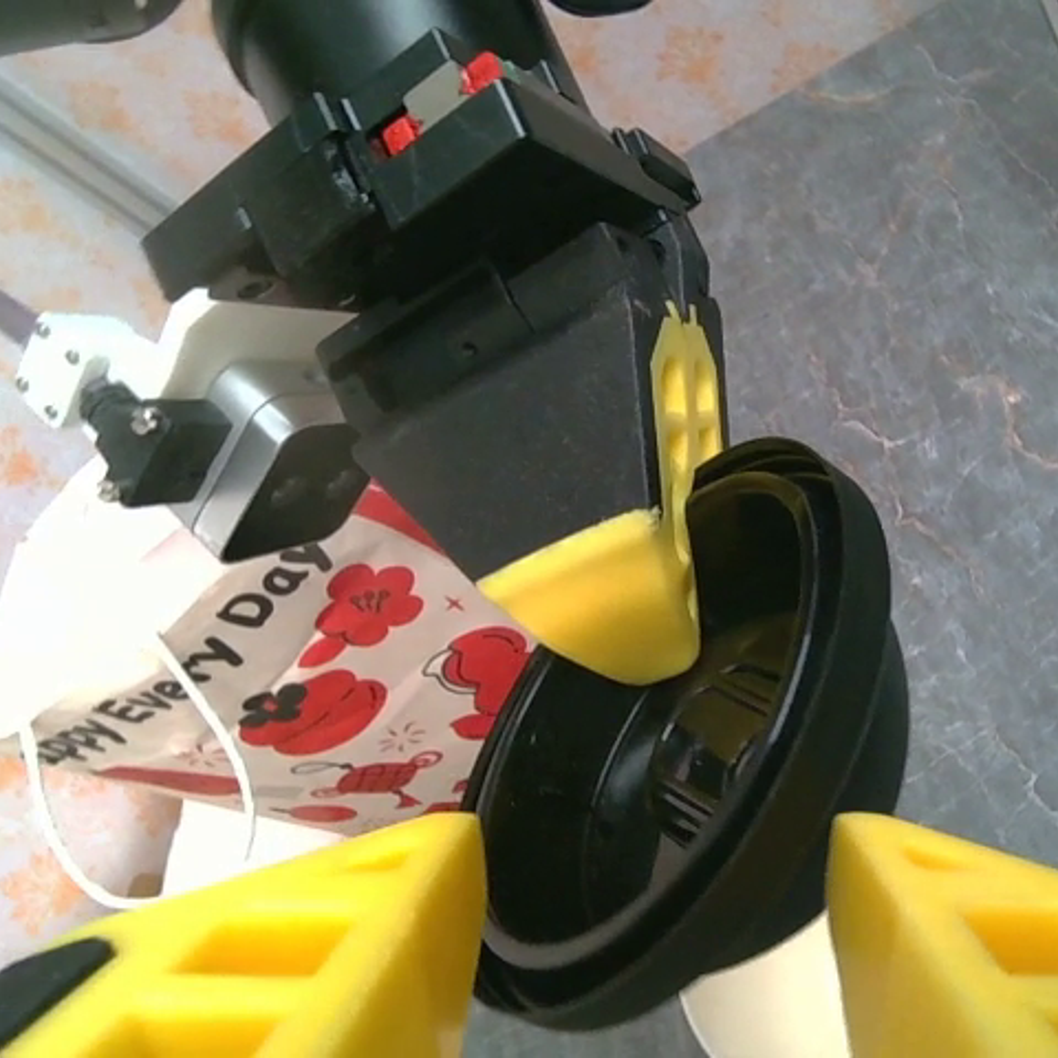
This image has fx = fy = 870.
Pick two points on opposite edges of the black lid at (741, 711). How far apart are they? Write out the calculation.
Real size: about 7.8 cm
Endpoints: (481, 999), (884, 553)
Apparent size = sqrt((884 - 481)^2 + (999 - 553)^2) = 601 px
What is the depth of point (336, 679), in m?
0.336
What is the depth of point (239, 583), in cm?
28.0
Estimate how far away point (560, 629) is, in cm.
14.9
